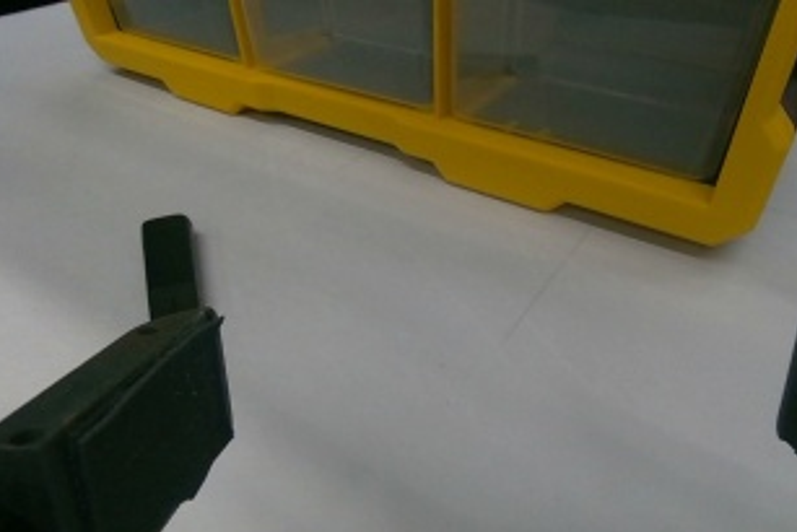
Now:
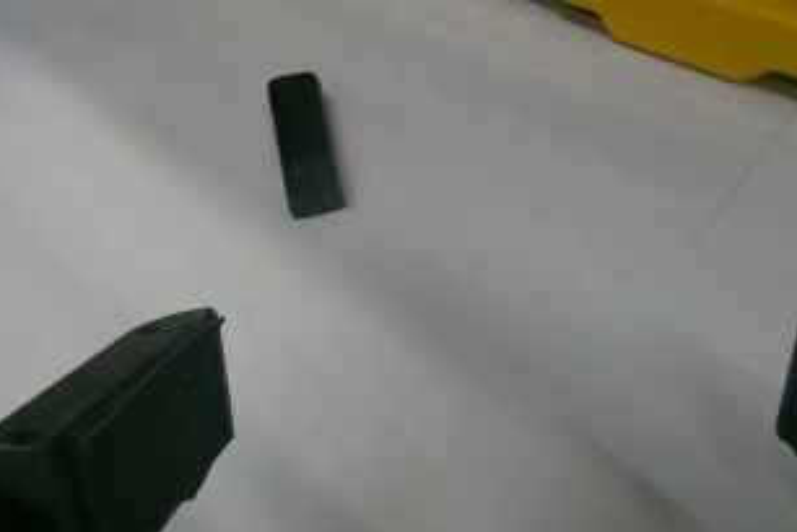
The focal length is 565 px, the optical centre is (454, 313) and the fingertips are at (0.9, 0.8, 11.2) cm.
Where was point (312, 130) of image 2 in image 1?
[178, 262]
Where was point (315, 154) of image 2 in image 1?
[179, 282]
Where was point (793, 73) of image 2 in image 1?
[581, 204]
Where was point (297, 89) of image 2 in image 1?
[168, 229]
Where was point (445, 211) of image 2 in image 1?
[297, 325]
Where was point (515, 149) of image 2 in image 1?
[361, 270]
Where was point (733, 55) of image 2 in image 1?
[537, 191]
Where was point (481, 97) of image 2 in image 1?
[335, 230]
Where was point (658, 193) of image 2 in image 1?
[477, 300]
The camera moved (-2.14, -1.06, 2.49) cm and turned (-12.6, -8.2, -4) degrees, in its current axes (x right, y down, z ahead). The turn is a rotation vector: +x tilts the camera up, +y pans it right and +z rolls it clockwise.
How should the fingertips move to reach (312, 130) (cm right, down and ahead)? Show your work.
Match in image 1: (178, 262)
Lens distortion: small
With the camera's turn undone = (178, 262) rotated by (12.6, 8.2, 4) degrees = (270, 122)
Parallax in x = 270 - 312 = -42 px
Pixels from centre = 270 - 454 = -184 px
Depth = (focal length * move right - pixels from centre * move ahead) / parallax = (565 * (-2.14) - (-184) * 2.49) / (-42) = (-1209.1 - (-458.16)) / (-42) = -750.94 / (-42) = 17.9 cm
Right of the camera = (x - centre x) * depth / focal length = (312 - 454) * 17.9 / 565 = -4.5 cm
Down from the camera = (y - centre y) * depth / focal length = (130 - 313) * 17.9 / 565 = -5.8 cm
From the fingertips = (right, down, depth) - fingertips = (-4.5, -5.8, 17.9) - (0.9, 0.8, 11.2) = (-5.4, -6.6, 6.7) cm
Would the fingertips close on that exact spot? no
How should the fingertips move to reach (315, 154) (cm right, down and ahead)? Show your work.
Match in image 1: (179, 282)
Lens distortion: small
With the camera's turn undone = (179, 282) rotated by (12.6, 8.2, 4) degrees = (272, 143)
Parallax in x = 272 - 315 = -43 px
Pixels from centre = 272 - 454 = -182 px
Depth = (focal length * move right - pixels from centre * move ahead) / parallax = (565 * (-2.14) - (-182) * 2.49) / (-43) = (-1209.1 - (-453.18)) / (-43) = -755.92 / (-43) = 17.6 cm
Right of the camera = (x - centre x) * depth / focal length = (315 - 454) * 17.6 / 565 = -4.3 cm
Down from the camera = (y - centre y) * depth / focal length = (154 - 313) * 17.6 / 565 = -5.0 cm
From the fingertips = (right, down, depth) - fingertips = (-4.3, -5.0, 17.6) - (0.9, 0.8, 11.2) = (-5.2, -5.8, 6.4) cm
Would the fingertips close on that exact spot? no
